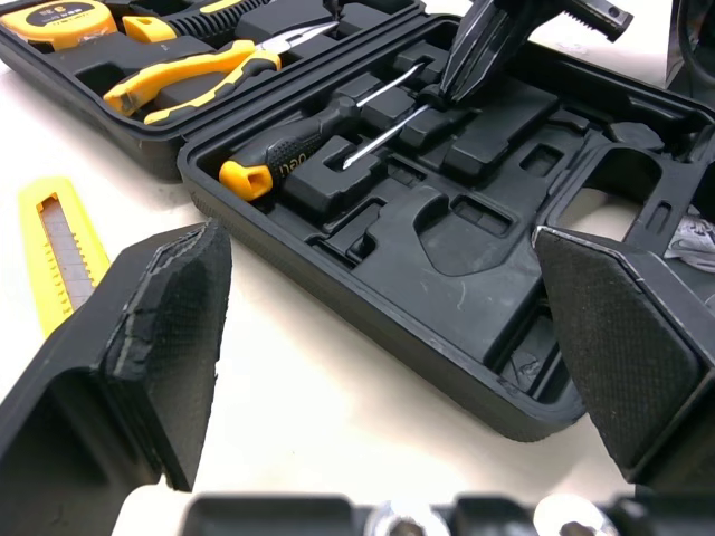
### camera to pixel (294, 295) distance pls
The depth is 19.4 centimetres.

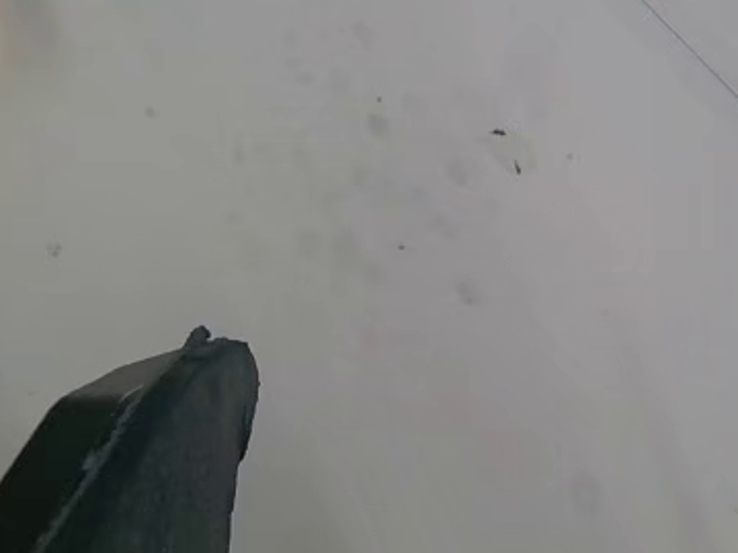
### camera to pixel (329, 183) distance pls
The depth is 21.1 centimetres.

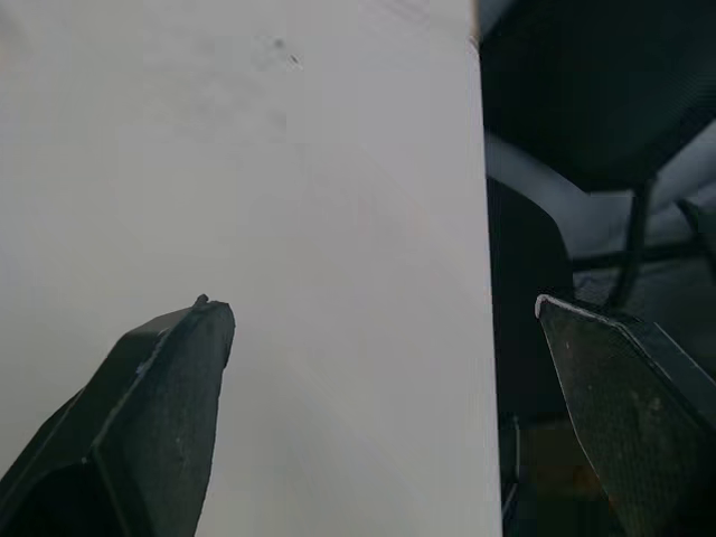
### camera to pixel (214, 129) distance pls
The depth is 20.8 centimetres.

